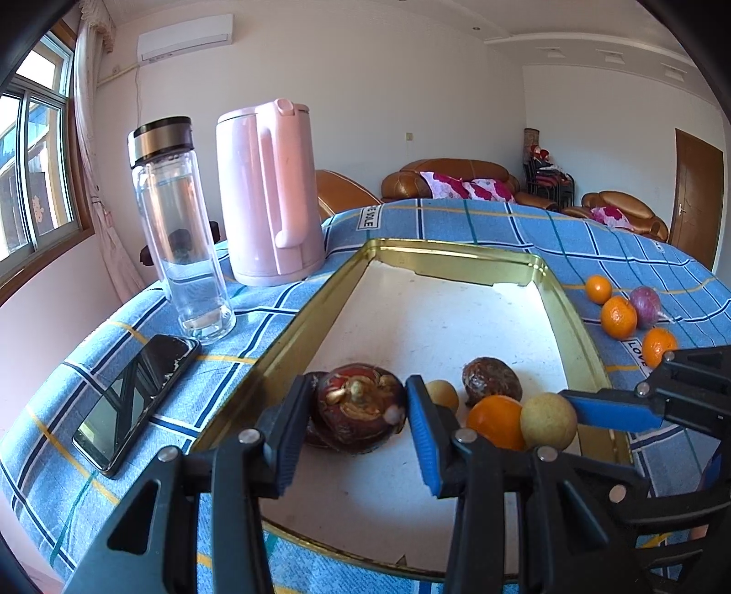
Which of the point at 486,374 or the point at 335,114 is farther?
the point at 335,114

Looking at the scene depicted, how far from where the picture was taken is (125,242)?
1.57 metres

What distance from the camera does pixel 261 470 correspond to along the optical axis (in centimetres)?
6.7

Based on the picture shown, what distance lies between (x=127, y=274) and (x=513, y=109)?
16.588ft

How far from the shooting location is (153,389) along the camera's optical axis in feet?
0.59

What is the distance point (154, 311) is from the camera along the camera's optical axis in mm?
262

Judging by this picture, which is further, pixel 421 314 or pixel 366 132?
pixel 366 132

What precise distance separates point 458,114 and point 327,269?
341.7 cm

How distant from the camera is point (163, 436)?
15.1 centimetres

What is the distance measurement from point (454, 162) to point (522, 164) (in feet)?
6.02

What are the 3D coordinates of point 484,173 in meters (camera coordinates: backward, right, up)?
(-2.717, 1.476, 1.618)

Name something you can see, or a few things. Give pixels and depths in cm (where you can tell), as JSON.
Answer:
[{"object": "checked cloth", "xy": [525, 228], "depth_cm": 36.9}, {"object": "clear bottle", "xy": [181, 228]}, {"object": "black phone", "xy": [137, 400], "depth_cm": 16.9}, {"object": "pink kettle", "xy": [270, 192], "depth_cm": 27.5}]

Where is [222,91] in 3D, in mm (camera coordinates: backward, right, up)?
(-1507, -1076, 1764)

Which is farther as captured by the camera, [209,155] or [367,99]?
[367,99]

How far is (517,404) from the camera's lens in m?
0.12

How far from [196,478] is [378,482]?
0.09 m

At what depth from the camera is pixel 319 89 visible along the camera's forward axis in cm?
186.1

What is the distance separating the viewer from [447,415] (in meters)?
0.09
